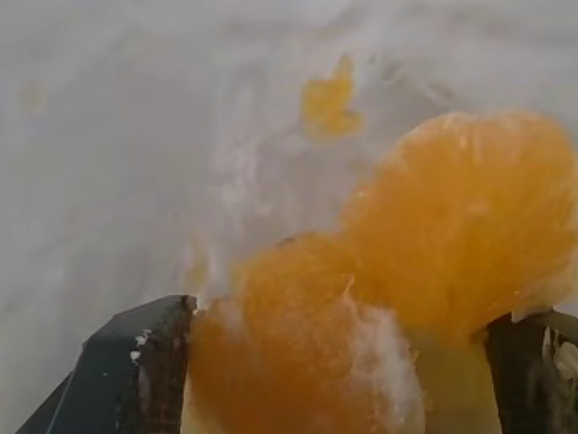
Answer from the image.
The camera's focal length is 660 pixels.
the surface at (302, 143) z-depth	12.4 cm.
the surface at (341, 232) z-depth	9.6 cm.
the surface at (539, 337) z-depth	8.3 cm.
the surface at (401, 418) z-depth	8.6 cm.
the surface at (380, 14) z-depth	13.3 cm.
